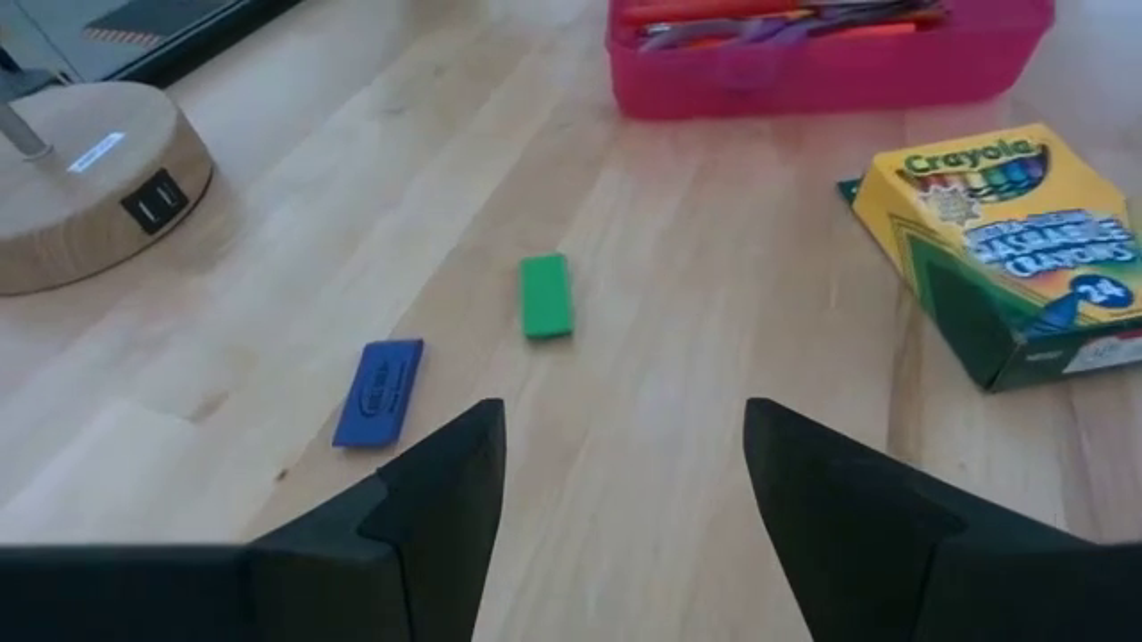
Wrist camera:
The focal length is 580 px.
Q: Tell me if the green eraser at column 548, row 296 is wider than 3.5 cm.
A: nope
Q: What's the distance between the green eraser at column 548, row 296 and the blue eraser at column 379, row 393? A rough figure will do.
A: 7 cm
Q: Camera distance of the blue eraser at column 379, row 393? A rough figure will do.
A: 21 cm
